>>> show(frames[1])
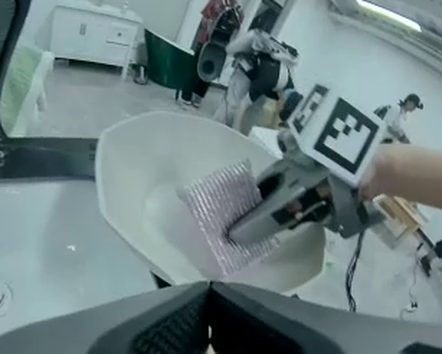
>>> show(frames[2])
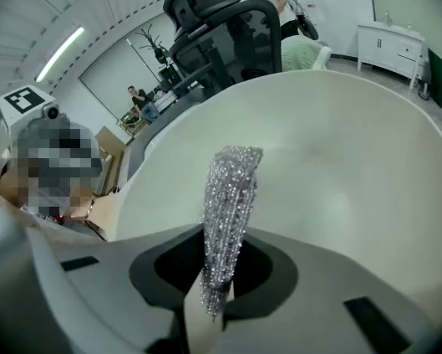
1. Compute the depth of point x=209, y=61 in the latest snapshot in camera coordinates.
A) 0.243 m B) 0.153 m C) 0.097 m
A
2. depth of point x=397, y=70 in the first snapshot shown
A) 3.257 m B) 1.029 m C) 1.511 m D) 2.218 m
A
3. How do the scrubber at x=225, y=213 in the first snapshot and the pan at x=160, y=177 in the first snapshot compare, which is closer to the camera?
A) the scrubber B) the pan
A
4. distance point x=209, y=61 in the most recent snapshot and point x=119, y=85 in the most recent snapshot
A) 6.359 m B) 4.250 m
B
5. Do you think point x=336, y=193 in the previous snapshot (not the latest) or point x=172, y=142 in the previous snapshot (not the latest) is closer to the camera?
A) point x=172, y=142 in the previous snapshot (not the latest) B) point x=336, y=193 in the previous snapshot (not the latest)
B
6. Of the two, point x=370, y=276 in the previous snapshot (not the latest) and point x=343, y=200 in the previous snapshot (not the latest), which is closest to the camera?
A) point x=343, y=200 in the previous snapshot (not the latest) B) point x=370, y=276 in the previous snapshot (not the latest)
A
